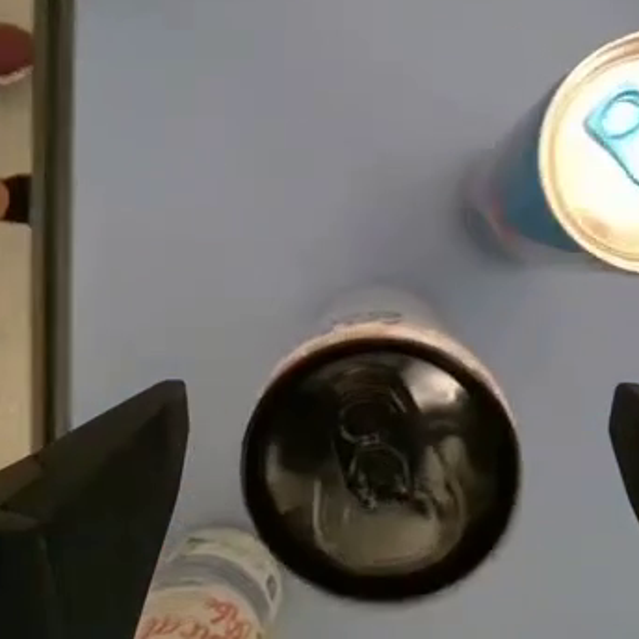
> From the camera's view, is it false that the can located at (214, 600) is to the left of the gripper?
no
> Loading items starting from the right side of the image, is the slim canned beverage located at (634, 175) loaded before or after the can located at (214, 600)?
before
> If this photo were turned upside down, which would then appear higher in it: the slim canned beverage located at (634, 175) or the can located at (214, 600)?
the can
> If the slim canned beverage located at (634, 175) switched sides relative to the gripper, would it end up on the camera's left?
yes
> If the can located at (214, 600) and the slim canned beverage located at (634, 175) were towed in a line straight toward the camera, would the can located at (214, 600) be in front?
no
